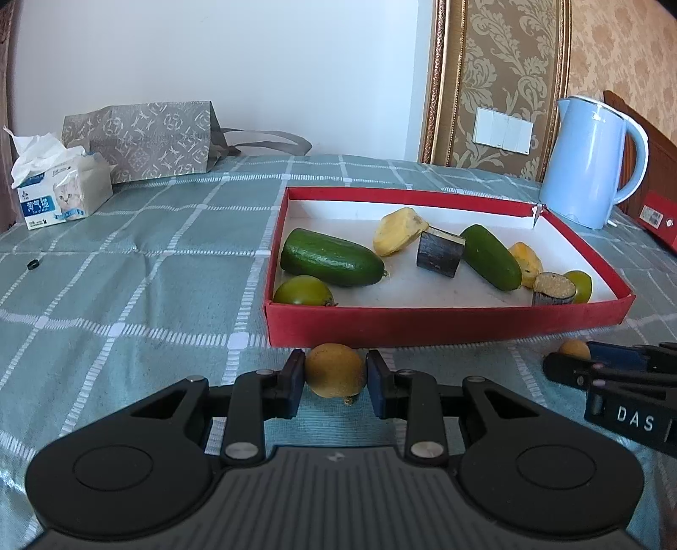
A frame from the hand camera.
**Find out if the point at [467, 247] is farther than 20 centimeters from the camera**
Yes.

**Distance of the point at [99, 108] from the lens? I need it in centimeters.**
57.7 centimeters.

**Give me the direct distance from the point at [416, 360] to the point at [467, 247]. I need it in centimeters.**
12.6 centimeters.

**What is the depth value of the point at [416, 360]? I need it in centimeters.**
18.0 centimeters.

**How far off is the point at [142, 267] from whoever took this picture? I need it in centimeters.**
23.8 centimeters.

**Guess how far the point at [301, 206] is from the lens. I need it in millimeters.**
317 millimeters.

